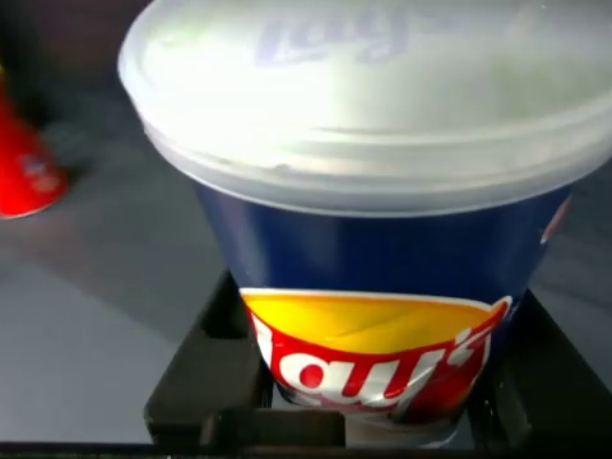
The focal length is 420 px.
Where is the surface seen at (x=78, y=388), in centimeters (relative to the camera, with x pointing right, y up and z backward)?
(-14.0, -9.8, -26.7)

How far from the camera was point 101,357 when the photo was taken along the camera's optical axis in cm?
28.0

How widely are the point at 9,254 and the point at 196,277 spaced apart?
0.16 m

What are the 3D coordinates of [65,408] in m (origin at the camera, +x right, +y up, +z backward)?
(-0.143, -0.107, -0.258)

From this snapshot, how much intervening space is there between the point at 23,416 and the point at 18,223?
18.6cm

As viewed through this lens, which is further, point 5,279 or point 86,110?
point 86,110

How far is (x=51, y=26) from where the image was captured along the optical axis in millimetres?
395

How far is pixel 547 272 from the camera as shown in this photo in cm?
27.9

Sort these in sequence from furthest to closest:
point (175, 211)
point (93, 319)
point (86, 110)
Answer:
point (86, 110) > point (175, 211) > point (93, 319)

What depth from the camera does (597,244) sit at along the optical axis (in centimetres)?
25.0

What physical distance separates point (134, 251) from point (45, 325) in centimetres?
7.8

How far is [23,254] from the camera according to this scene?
35.2 cm

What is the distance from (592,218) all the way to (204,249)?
10.60 inches

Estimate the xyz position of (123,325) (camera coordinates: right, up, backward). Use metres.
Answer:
(-0.125, -0.066, -0.296)

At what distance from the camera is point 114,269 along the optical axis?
0.33 meters

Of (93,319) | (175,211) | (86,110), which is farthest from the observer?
(86,110)

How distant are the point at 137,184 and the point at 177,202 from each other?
5.3 centimetres

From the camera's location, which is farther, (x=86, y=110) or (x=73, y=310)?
(x=86, y=110)

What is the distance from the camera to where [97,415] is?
0.25m

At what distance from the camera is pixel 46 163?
0.38 m

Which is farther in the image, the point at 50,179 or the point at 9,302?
the point at 50,179

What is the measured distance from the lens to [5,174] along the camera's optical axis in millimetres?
351

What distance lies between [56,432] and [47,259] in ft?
0.48
